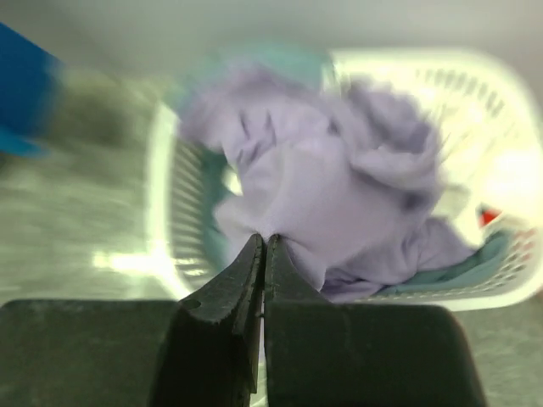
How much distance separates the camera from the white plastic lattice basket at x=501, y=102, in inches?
12.8 in
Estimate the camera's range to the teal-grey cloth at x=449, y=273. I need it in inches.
11.9 in
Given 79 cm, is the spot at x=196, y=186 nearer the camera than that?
yes
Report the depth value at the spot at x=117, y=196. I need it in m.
0.385 m
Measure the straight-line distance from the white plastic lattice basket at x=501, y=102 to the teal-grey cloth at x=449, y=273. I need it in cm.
17.6 cm
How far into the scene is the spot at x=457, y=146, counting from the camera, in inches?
11.8 in
